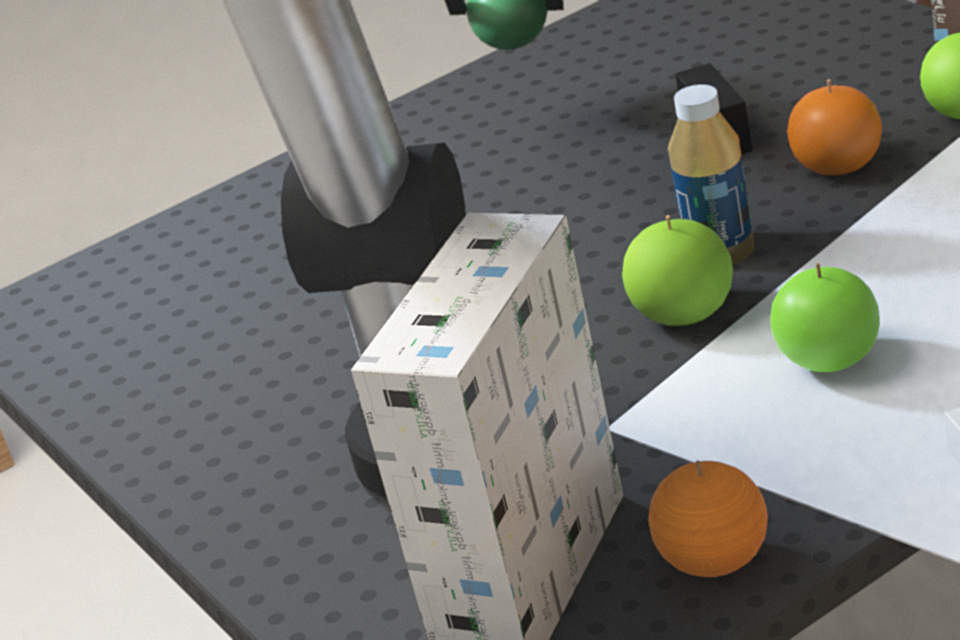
**Question:** The box @ (493,430) vs the bottle @ (710,170), which is nearer the lens?
**Answer:** the box

**Question:** I'd like to know which is nearer the camera: pixel (429,541) or pixel (944,94).
**Answer:** pixel (429,541)

**Question:** For this image, determine the depth of pixel (727,104).
**Answer:** around 1518 millimetres

